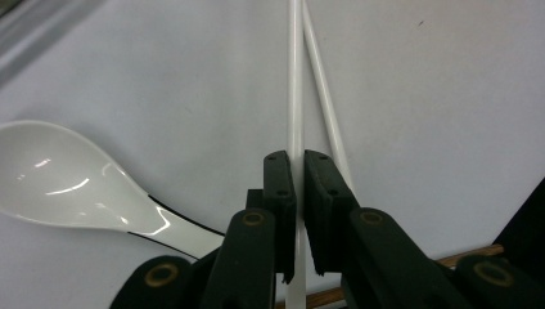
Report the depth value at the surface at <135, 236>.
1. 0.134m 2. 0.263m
1
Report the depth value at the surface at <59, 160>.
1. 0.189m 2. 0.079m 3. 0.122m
3
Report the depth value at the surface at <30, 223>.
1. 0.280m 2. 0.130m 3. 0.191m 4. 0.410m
2
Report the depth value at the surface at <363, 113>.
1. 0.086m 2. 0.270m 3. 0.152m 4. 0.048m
3
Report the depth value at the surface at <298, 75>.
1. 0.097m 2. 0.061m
1
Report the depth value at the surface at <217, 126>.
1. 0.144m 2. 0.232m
1
